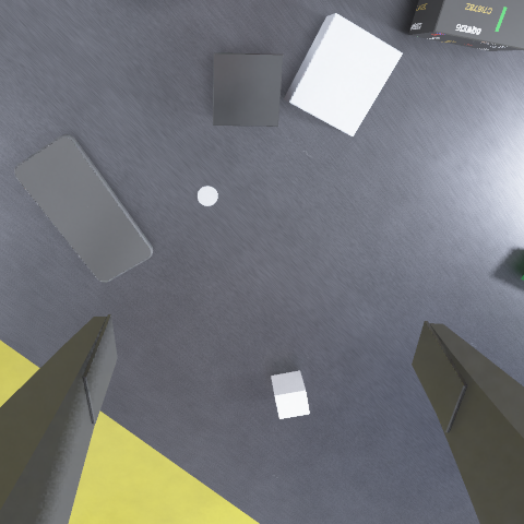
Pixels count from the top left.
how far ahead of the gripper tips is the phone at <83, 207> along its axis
Roughly 31.6 cm.
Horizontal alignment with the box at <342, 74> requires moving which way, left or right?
Easy: right.
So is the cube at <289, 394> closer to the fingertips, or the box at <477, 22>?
It's the box.
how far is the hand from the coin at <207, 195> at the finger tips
About 34.2 cm.
